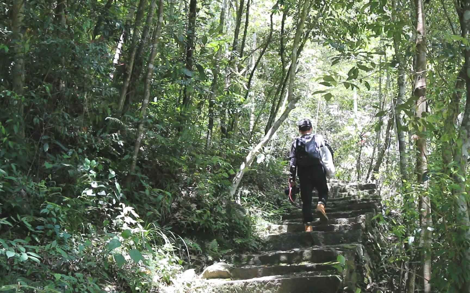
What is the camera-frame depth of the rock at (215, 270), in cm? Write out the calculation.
Opposite edges: (200, 275), (231, 274)
Actual size across the line of sight ≈ 38.5 cm
Apparent size = √((231 - 200)² + (275 - 274)²) = 31 px
Focal length ≈ 410 px
Distance from the camera = focal length · actual size / apparent size = 410 · 38.5 / 31 = 509.2 cm
